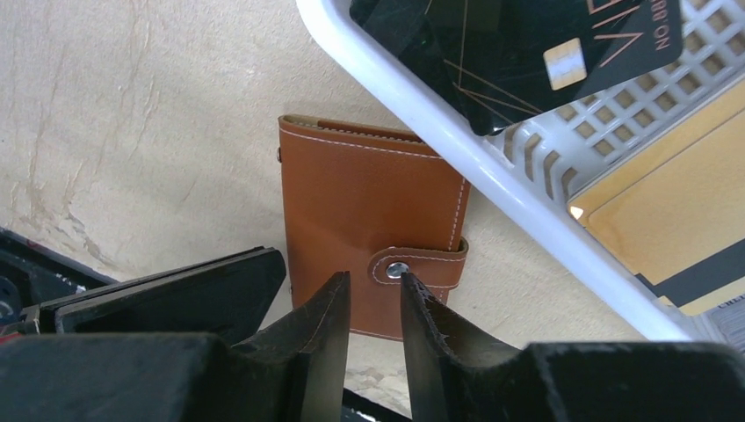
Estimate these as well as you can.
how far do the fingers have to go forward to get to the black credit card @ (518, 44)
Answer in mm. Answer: 14 mm
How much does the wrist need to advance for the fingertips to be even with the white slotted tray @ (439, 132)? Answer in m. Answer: 0.007 m
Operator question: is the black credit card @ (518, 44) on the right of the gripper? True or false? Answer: true
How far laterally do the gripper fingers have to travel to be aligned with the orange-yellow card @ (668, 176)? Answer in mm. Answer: right 84 mm
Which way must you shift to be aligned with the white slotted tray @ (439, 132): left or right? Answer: right
